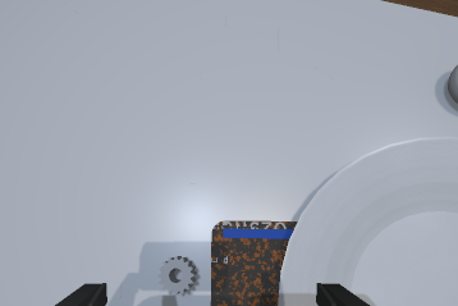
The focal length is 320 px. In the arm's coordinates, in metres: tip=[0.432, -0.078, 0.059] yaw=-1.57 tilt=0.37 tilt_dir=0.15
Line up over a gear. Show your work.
Gear: pixel (169, 275)
Spot straight below the gripper: (219, 273)
Error right in the picture ≈ -0.032 m
Error up in the picture ≈ -0.001 m
Picture right, in the arm's axes = (cos(yaw), sin(yaw)) = (cos(-1.57), sin(-1.57)) = (0.001, -1.000)
Picture up, in the arm's axes = (-sin(yaw), cos(yaw)) = (1.000, 0.001)
Move = error right · picture right + error up · picture up = -0.032 · (0.001, -1.000) + (-0.001) · (1.000, 0.001) = (-0.001, 0.032) m
Goal = tip + move = (0.432, -0.078) + (-0.001, 0.032) = (0.431, -0.046) m
Distance to move = √((-0.001)² + 0.032²) = 0.032 m
Lined up already (within 0.02 m)? 0.032 ≥ 0.02, so no
